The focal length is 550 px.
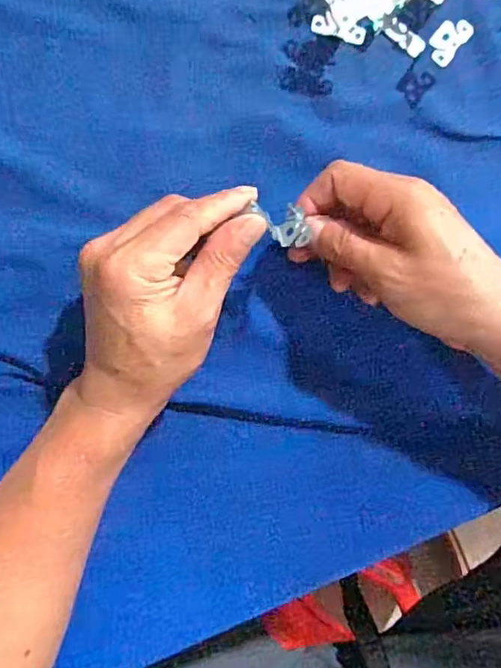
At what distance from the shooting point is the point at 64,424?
0.300 meters

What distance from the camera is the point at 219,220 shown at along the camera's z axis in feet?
0.929

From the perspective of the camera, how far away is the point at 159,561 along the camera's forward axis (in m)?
0.384

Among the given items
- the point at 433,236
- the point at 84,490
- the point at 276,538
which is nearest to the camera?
the point at 433,236

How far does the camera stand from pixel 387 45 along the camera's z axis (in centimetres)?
36.3

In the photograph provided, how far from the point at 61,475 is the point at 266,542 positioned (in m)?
0.172

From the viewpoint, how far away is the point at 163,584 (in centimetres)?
38.1

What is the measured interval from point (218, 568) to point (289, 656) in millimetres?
176

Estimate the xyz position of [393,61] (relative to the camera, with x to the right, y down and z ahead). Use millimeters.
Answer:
(97, -185, 363)

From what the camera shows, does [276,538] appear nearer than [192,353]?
No

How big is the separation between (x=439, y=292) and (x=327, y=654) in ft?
1.227

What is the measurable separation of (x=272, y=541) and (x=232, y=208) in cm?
24.4

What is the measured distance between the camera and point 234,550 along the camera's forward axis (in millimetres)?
398

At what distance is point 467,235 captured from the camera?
0.909 feet

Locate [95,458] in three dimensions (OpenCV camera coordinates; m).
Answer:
(-0.081, 0.065, 0.298)

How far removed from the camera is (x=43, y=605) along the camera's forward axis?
0.984 feet

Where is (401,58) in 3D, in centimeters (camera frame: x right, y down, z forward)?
(10.3, -18.8, 36.3)

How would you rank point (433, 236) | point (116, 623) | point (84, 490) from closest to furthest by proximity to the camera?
point (433, 236) → point (84, 490) → point (116, 623)

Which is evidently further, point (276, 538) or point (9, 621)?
point (276, 538)

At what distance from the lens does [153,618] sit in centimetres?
37.4

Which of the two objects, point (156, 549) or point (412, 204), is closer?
point (412, 204)

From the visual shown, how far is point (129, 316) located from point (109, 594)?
0.200 m

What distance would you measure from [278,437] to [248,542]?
7.6 cm
